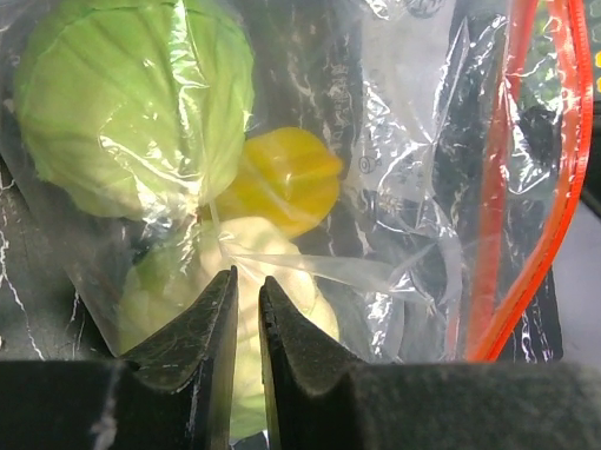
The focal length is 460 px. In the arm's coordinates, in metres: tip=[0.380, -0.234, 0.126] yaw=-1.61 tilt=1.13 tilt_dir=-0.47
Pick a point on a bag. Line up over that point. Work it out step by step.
Bag: pixel (202, 114)
Where the gripper would land: (169, 281)
Offset right in the image ≈ 0.000 m
Offset up in the image ≈ 0.063 m
Image right, in the arm's axes = (cos(yaw), sin(yaw)) = (cos(-1.61), sin(-1.61)) = (-0.039, -0.999)
Image up, in the arm's axes = (-sin(yaw), cos(yaw)) = (0.999, -0.039)
Move = offset right × image right + offset up × image up = 0.000 × (-0.039, -0.999) + 0.063 × (0.999, -0.039) = (0.063, -0.002) m
Goal = tip + move = (0.380, -0.234) + (0.063, -0.002) = (0.443, -0.236) m
Length of the move = √(0.063² + (-0.002)²) = 0.063 m
Already lined up (within 0.02 m)? 0.063 ≥ 0.02, so no
